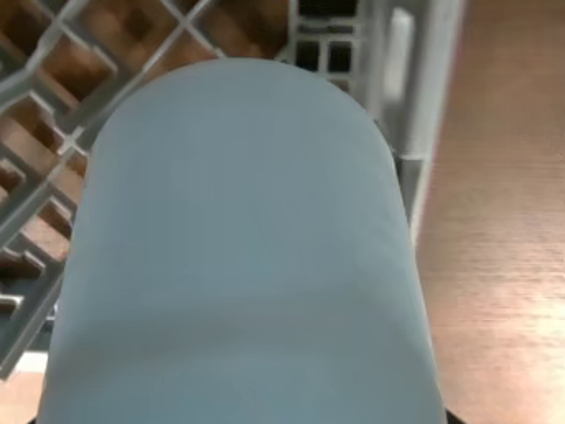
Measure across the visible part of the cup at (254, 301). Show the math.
Actual size: about 5.8 cm
Edge pixels: (58, 301), (422, 301)
Apparent size = 422 - 58 = 364 px
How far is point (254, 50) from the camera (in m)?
0.235
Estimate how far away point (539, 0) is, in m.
0.223
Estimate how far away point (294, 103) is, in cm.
9.2
